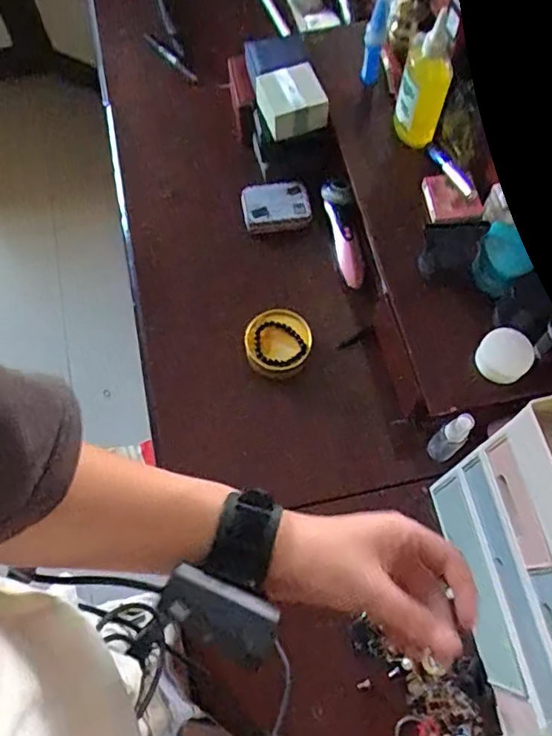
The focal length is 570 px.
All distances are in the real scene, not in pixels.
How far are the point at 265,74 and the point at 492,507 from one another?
0.612m

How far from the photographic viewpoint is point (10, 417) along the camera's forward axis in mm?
272

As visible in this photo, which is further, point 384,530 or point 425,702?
point 425,702

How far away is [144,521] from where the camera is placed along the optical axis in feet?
1.171

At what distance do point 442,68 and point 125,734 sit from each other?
2.268 feet

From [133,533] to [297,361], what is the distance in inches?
15.09

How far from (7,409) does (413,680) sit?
0.517 metres

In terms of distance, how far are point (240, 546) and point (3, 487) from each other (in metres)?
0.137

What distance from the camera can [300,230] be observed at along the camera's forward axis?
0.796 m

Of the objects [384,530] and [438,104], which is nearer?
[384,530]

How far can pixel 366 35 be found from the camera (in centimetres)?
72.8

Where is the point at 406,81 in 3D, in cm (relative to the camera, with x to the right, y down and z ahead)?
(15.5, -33.8, 67.8)

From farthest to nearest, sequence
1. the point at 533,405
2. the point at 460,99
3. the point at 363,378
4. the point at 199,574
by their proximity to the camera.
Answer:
1. the point at 363,378
2. the point at 460,99
3. the point at 533,405
4. the point at 199,574

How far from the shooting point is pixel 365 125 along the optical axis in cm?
77.7

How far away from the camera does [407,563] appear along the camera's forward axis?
35.5cm

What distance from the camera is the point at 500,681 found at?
571 mm

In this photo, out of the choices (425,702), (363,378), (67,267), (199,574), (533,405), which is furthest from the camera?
(67,267)

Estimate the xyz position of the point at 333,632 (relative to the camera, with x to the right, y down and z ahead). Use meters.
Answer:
(0.060, 0.278, 0.597)

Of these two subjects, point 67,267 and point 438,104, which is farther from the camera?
point 67,267

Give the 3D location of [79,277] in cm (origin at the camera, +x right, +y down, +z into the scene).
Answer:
(-40.2, -18.6, 118.1)

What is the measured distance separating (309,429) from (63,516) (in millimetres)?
487

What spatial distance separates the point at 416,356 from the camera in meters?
0.658

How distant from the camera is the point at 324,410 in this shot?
0.791 metres
